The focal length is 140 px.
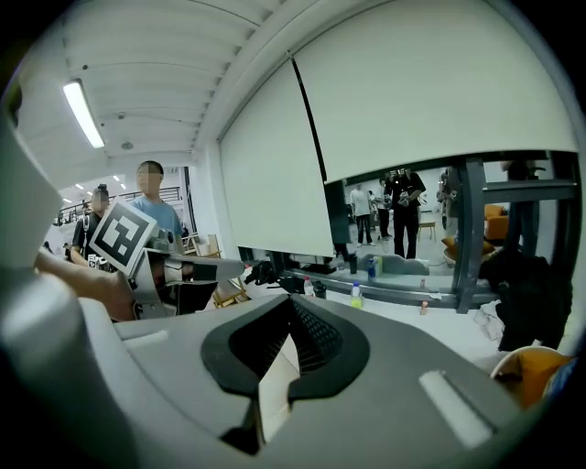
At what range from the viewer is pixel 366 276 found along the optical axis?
1.193 m

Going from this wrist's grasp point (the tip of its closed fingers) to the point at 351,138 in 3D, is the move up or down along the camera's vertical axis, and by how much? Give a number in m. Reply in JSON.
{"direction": "up", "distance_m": 0.572}

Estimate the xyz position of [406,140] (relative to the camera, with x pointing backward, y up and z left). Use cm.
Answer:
(-48.4, 43.0, -53.8)

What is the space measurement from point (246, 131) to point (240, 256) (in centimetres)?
181.2

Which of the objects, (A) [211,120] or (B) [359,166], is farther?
(A) [211,120]

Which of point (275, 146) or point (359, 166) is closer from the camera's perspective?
point (359, 166)

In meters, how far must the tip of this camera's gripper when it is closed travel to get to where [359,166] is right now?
0.794

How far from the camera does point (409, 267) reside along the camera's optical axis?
1.062 m

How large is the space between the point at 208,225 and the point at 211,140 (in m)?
1.493

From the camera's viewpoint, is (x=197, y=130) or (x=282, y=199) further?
(x=197, y=130)

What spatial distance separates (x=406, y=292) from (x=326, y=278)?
0.691 metres

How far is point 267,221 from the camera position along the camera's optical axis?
1364mm

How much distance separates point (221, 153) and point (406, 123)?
2332mm

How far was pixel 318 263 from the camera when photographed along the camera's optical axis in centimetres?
160.9

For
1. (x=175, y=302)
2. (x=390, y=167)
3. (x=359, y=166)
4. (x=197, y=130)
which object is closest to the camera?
(x=175, y=302)

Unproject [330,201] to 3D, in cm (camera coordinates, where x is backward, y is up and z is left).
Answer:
(-102.4, 21.9, -27.4)

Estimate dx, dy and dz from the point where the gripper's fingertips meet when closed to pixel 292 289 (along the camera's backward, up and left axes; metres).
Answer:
(-1.070, -0.462, 0.005)

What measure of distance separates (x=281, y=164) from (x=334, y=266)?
1.141 meters

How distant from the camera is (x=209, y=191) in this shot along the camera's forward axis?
77.54 inches

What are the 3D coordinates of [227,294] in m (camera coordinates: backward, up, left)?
(-1.172, -0.600, 0.624)

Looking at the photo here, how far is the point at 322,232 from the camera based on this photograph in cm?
95.0

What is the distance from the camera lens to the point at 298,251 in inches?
45.35

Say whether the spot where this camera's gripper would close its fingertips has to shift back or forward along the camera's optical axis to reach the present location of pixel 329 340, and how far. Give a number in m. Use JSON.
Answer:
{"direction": "back", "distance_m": 0.048}

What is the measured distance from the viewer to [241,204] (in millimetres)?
1688

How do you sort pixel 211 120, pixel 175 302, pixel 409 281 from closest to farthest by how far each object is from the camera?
pixel 175 302 → pixel 409 281 → pixel 211 120

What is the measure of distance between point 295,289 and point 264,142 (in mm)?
1373

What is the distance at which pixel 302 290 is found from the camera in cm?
112.3
